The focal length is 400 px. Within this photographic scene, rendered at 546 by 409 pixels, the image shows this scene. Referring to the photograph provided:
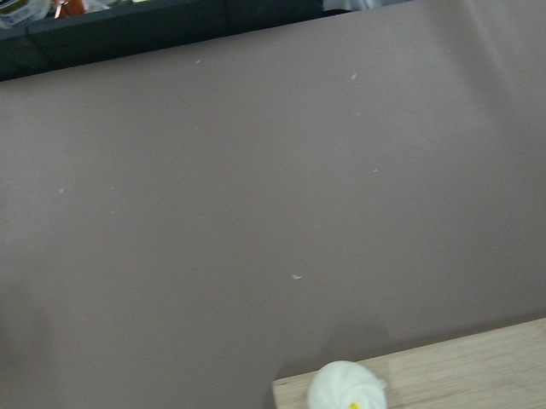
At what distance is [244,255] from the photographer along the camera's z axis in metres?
0.36

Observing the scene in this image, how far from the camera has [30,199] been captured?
371 mm

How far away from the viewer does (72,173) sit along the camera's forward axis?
1.242 ft

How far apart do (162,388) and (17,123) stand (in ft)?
0.95

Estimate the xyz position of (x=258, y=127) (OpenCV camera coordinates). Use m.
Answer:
(-0.015, -0.079, 0.395)

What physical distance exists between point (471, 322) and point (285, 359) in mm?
170

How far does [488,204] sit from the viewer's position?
0.38 m

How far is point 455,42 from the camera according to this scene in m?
0.42

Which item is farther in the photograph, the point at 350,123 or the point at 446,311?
the point at 350,123

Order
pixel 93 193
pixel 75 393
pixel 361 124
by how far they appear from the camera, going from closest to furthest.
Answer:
pixel 75 393 < pixel 93 193 < pixel 361 124

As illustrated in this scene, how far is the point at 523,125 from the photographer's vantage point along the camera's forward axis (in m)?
0.40

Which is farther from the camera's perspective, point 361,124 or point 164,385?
point 361,124

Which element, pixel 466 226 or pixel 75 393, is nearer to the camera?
pixel 75 393

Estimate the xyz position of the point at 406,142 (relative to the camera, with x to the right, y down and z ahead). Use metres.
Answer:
(0.132, -0.064, 0.395)

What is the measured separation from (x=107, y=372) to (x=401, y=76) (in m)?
0.40

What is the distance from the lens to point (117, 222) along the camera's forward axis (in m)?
0.37

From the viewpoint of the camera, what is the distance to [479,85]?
0.41m

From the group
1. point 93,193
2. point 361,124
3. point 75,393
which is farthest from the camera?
point 361,124

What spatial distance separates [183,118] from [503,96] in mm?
329

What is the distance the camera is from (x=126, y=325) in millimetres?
347

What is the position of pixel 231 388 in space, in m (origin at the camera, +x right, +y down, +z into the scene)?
(-0.035, 0.155, 0.337)

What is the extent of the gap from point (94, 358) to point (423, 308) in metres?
0.29

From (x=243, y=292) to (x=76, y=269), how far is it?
0.499 feet
